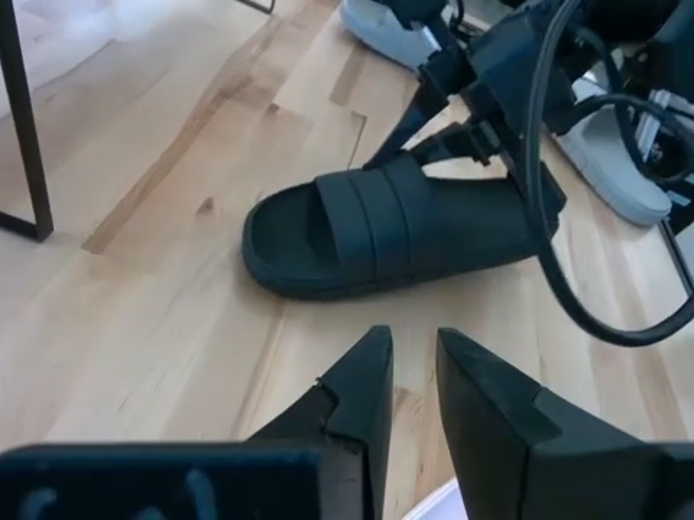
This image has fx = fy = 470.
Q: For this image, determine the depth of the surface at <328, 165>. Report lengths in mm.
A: About 350 mm
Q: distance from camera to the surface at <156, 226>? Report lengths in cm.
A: About 27.5 cm
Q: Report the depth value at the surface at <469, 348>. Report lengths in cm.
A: About 9.1 cm
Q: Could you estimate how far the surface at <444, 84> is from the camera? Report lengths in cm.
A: About 27.4 cm
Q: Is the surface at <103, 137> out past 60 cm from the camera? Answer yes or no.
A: No
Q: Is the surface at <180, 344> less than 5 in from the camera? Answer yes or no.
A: No
